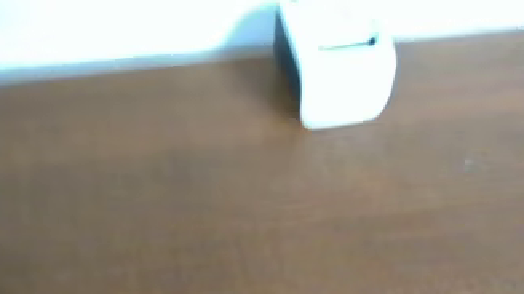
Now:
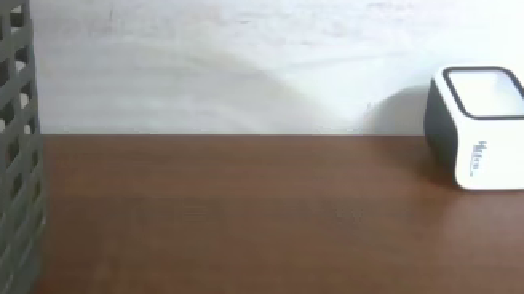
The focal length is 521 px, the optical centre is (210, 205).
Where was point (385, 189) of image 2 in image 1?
[237, 131]
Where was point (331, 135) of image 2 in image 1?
[184, 56]
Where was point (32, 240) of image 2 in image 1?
out of view
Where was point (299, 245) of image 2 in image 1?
[151, 221]
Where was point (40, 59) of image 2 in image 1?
out of view
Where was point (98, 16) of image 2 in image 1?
out of view
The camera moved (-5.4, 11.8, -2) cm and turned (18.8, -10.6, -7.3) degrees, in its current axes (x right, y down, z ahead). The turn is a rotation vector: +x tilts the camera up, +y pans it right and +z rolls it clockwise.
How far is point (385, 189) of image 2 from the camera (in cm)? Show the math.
Same point in image 1: (237, 131)
Lens distortion: small
Corrected for the turn = (237, 131) rotated by (-18.8, 10.6, 7.3) degrees = (335, 315)
Disparity in y = 315 - 189 = 126 px
Pixels from centre = 315 - 205 = 110 px
Depth = (focal length · move down - pixels from centre · move ahead) / disparity = (521 · 11.8 - 110 · (-2)) / 126 = (6147.8 - (-220)) / 126 = 6367.8 / 126 = 50.5 cm
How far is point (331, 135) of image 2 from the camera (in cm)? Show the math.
Same point in image 1: (184, 56)
Lens distortion: small
Corrected for the turn = (184, 56) rotated by (-18.8, 10.6, 7.3) degrees = (289, 234)
Disparity in y = 234 - 135 = 99 px
Pixels from centre = 234 - 205 = 29 px
Depth = (focal length · move down - pixels from centre · move ahead) / disparity = (521 · 11.8 - 29 · (-2)) / 99 = (6147.8 - (-58)) / 99 = 6205.8 / 99 = 62.7 cm
